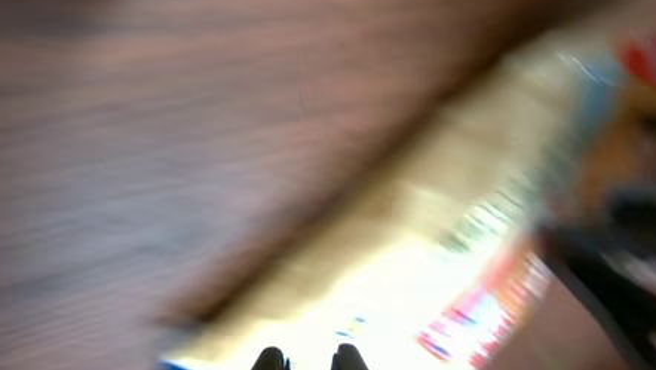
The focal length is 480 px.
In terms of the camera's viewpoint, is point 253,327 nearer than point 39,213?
No

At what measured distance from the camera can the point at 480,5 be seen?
0.159 metres

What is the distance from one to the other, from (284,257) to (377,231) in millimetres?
37

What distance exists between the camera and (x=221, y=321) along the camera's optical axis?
0.603ft

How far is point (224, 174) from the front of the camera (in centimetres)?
15.0

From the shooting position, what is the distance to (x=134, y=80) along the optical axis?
0.123 meters

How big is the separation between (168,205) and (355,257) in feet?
0.236

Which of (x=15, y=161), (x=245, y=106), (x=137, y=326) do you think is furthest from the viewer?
(x=137, y=326)

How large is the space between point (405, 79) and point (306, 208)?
5.6 cm

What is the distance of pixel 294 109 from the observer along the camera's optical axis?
0.149 meters

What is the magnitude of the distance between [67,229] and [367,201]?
102 mm

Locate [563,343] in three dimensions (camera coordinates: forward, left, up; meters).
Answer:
(0.334, -0.160, -0.109)

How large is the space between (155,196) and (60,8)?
5.8cm

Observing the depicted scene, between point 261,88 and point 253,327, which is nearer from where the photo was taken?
point 261,88

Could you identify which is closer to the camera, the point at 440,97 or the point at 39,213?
the point at 39,213

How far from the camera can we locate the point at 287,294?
180 millimetres

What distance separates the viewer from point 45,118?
118 millimetres

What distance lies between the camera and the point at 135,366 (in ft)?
0.580

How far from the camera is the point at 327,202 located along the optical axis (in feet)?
0.577

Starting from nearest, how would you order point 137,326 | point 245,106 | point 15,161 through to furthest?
point 15,161
point 245,106
point 137,326

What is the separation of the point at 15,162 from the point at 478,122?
15.2cm

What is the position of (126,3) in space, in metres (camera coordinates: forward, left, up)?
(0.113, 0.048, 0.043)

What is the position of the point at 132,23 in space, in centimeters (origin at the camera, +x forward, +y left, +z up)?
(11.6, 4.8, 4.0)
